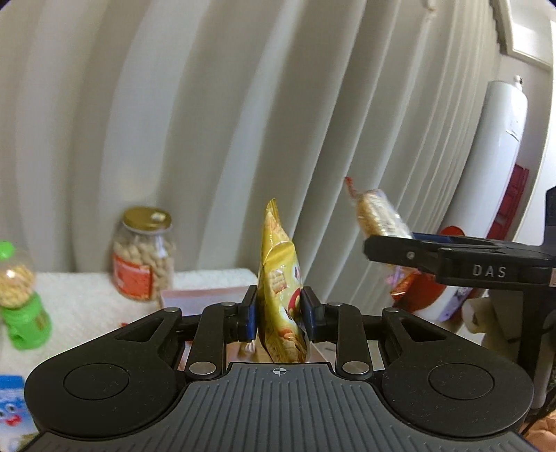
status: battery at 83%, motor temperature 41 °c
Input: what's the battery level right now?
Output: the battery is at 83%.
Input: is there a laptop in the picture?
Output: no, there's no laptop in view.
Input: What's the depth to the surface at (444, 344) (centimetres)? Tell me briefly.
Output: I'd estimate 6.3 centimetres.
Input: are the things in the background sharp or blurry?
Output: they look a bit soft and blurry.
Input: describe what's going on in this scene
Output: a black gripper reaches in over a light-coloured surface with a few items on it, including a clear jar of light brown contents and a green-topped container. a pale, pleated curtain-like backdrop hangs behind them.
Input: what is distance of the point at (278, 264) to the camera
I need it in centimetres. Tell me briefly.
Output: 12.8 centimetres, roughly.
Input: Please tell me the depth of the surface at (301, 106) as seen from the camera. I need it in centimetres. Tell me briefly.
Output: Its depth is about 46.9 centimetres.
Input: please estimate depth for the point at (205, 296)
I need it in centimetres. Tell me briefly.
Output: I'd say 42.5 centimetres.
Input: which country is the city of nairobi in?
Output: kenya
